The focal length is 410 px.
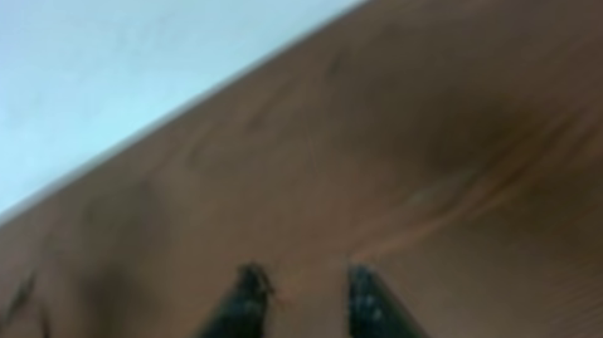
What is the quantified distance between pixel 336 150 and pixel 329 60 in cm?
14.3

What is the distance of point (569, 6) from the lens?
0.460m

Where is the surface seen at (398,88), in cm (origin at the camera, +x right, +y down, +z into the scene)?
(12.0, -10.1, 50.8)

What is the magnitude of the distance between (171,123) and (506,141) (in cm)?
48.0

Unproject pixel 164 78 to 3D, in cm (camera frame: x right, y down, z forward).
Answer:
(-19.8, -13.1, 58.2)

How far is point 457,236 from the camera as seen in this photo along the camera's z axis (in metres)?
0.410

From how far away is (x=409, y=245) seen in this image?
42.6 centimetres

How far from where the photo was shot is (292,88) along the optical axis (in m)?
0.577

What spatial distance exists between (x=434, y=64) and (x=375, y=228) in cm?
21.7

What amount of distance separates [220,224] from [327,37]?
0.306 meters

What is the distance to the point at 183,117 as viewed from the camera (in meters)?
0.645

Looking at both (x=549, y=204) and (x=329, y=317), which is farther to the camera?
(x=329, y=317)

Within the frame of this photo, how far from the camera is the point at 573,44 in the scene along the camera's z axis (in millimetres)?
442

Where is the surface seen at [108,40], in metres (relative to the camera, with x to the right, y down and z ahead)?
(-0.246, -0.164, 0.510)

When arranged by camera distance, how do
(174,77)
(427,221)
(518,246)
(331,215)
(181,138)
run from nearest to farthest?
1. (518,246)
2. (427,221)
3. (331,215)
4. (174,77)
5. (181,138)

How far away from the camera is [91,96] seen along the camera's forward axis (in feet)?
1.866

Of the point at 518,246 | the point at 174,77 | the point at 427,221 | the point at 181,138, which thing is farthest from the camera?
the point at 181,138

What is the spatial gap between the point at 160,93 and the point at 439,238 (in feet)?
1.428

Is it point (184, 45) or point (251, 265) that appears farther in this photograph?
point (184, 45)

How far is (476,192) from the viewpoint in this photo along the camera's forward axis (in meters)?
0.420

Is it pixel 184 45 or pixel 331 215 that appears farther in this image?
pixel 184 45

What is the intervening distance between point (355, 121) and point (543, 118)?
0.204m

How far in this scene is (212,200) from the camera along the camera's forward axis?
1.815 feet
